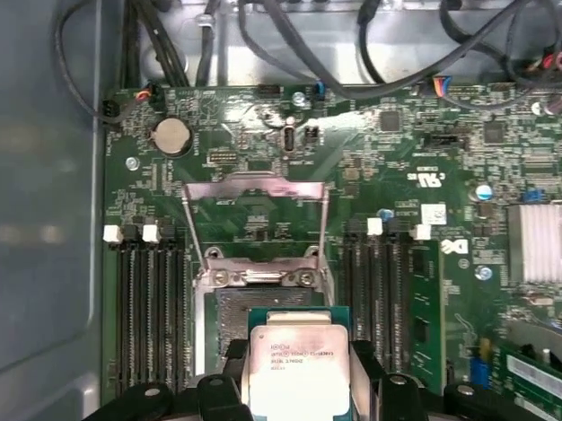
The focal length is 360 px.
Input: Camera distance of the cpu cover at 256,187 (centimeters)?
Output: It's about 19.7 centimeters away.
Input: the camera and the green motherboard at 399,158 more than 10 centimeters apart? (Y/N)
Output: Y
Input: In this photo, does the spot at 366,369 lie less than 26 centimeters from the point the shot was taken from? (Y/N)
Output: Y
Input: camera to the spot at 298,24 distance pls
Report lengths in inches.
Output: It's 8.7 inches away.
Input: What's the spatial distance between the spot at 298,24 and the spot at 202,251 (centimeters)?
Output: Close to 15.0 centimeters.
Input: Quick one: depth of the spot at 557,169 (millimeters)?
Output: 198 millimeters, roughly.
